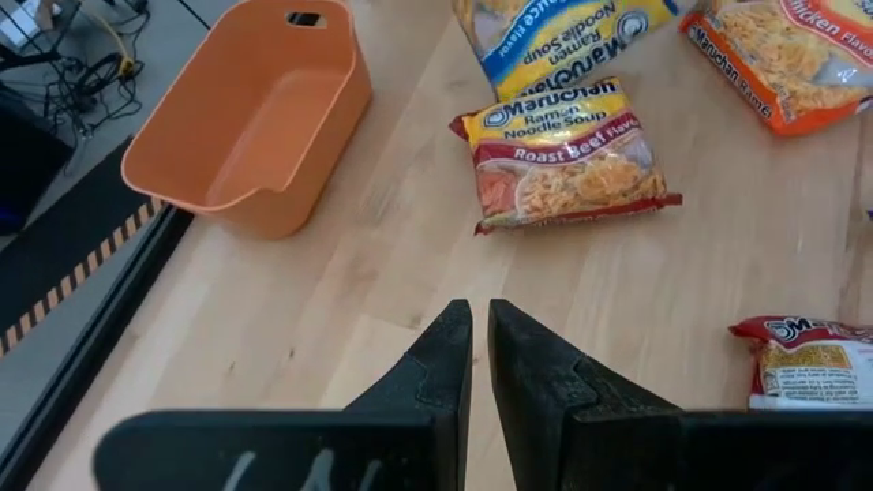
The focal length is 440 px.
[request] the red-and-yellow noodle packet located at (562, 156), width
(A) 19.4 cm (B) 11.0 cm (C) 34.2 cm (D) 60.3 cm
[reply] B
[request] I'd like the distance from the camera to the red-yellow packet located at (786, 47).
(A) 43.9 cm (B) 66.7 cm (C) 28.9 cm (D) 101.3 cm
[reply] C
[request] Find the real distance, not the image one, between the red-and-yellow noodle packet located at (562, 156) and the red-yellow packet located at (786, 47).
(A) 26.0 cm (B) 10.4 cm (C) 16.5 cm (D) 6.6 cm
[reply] C
